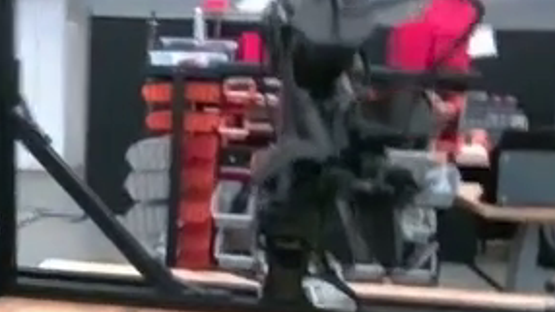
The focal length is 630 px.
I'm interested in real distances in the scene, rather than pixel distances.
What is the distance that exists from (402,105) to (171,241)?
195.5cm

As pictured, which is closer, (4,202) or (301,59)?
(301,59)

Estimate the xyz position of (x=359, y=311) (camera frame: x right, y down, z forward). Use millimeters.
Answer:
(91, 176, 727)

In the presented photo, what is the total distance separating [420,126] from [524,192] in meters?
1.79

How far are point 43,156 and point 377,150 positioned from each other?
382 millimetres

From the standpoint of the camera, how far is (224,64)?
238.5 centimetres

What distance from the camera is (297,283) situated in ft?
2.38

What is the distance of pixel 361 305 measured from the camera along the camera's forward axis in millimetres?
747

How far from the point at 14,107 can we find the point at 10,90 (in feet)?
0.07

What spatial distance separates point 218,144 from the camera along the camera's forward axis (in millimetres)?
2369

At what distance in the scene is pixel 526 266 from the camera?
8.630 feet

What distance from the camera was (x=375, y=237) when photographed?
1.857ft

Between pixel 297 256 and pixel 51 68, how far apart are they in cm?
401.6

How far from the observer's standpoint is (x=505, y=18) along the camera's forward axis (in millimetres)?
4697

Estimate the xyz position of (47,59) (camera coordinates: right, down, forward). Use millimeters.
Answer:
(-1609, -690, 4320)

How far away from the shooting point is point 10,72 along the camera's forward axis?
69.9 cm

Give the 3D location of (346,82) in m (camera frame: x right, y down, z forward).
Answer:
(0.054, -0.060, 0.557)

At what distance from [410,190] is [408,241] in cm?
4.4

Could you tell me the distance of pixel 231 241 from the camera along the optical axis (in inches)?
86.95
